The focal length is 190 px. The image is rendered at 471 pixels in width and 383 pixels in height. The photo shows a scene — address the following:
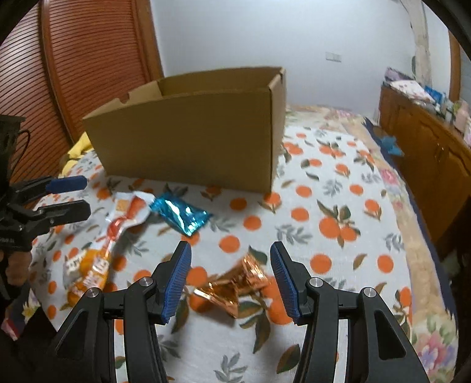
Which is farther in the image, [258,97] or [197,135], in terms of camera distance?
[197,135]

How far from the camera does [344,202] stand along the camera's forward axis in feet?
0.664

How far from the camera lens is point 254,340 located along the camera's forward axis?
110 millimetres

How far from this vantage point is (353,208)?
194 millimetres

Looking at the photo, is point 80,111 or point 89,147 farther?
point 80,111

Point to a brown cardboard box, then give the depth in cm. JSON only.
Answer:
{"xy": [198, 137], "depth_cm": 19.4}

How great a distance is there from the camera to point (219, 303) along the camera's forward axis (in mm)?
124

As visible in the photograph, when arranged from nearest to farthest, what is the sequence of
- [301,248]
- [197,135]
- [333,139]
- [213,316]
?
[213,316] → [301,248] → [197,135] → [333,139]

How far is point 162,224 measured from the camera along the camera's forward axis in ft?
0.676

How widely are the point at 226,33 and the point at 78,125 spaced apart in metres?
1.711

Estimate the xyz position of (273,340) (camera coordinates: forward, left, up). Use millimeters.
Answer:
(108, -30, -111)

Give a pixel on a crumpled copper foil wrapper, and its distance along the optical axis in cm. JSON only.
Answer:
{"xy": [235, 283], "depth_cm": 13.6}

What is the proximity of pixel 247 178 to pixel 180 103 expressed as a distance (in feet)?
0.365

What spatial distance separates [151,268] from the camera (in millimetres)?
163

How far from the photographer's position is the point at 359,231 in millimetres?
169

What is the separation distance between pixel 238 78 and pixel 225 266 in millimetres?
350

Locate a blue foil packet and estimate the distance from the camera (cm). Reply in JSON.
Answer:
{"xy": [180, 212], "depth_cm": 20.1}

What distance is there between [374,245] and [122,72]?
1347mm

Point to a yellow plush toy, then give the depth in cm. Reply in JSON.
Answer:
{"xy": [78, 149], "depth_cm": 55.6}

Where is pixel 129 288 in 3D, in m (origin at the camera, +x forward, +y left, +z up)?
(0.066, 0.046, -0.042)

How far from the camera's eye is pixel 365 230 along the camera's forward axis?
169 mm
